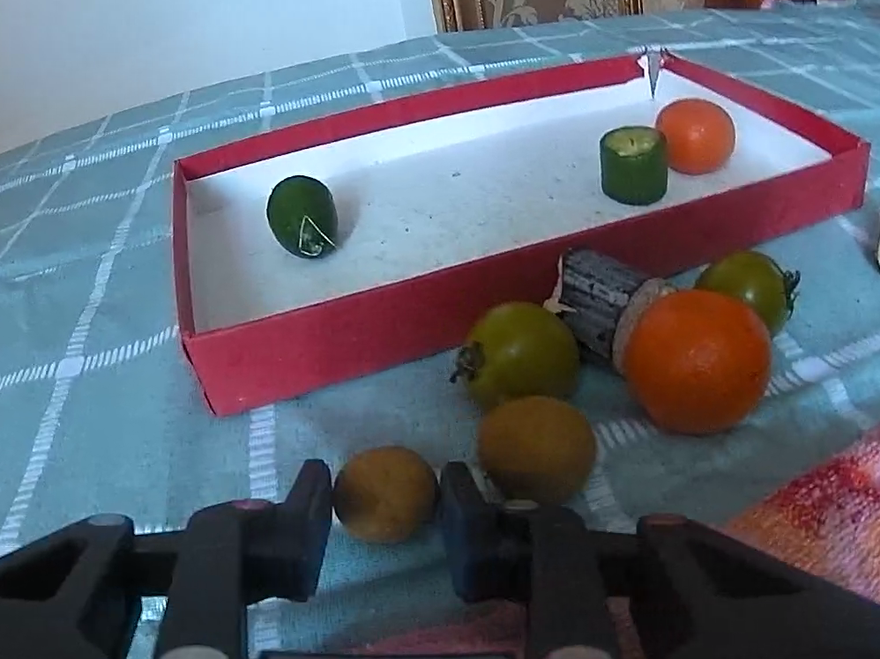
To line the small brown round fruit @ (386, 492) up vertically with the orange @ (697, 135) in the picture, must the small brown round fruit @ (386, 492) slide to the left? no
If you slide a sheet of paper up over the printed photo from its bottom edge, which of the dark green fruit @ (302, 217) or the small brown round fruit @ (386, 492) gets hidden first? the small brown round fruit
When a scanner sweeps this picture from top to bottom, does it reach the orange @ (697, 135) earlier than the small brown round fruit @ (386, 492)? yes
If they were exactly equal in size, which would fill less of the frame: the dark green fruit @ (302, 217) or the small brown round fruit @ (386, 492)? the dark green fruit
A box must be placed so both the dark green fruit @ (302, 217) and the orange @ (697, 135) are to its left in the image. Which one should it sit just beside, the orange @ (697, 135) or the dark green fruit @ (302, 217)? the orange
